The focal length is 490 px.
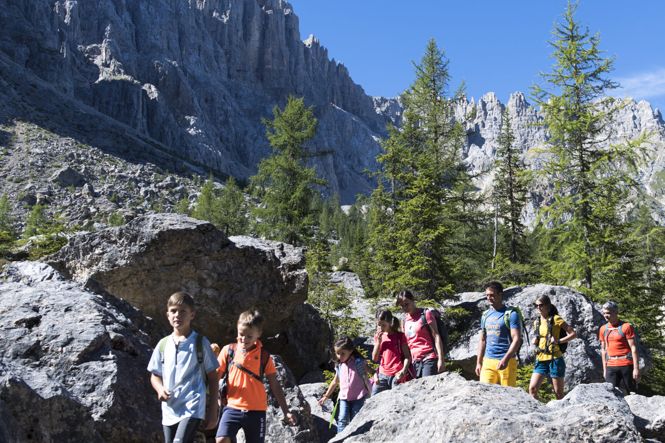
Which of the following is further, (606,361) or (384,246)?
(384,246)

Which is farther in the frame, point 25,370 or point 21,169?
point 21,169

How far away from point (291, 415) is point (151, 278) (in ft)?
22.3

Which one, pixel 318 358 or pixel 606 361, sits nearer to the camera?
pixel 606 361

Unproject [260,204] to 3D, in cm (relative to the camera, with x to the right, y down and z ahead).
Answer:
(-350, -83, 2487)

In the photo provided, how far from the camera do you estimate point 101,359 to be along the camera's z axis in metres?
5.24

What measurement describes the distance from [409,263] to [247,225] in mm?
29227

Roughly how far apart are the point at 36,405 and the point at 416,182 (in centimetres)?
1251

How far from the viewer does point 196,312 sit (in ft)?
36.4

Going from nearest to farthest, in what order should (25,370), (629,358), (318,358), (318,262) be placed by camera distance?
(25,370), (629,358), (318,358), (318,262)

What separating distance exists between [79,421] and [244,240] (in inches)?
323

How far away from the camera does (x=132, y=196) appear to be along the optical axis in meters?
73.5

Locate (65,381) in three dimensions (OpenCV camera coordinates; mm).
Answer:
(-2602, 1579, 4982)

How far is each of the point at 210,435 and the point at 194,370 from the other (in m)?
2.49

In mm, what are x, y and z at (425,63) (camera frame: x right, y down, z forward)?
(3941, -6604, 20726)

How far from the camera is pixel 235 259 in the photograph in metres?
11.6

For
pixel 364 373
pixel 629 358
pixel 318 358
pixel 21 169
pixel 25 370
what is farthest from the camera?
pixel 21 169

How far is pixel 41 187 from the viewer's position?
68.3m

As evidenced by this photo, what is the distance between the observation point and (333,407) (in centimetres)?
792

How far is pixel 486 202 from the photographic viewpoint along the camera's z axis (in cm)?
2113

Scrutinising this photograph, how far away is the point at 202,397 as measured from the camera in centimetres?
417

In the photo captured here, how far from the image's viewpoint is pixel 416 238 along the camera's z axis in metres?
14.8

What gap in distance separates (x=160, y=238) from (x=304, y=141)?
486 inches
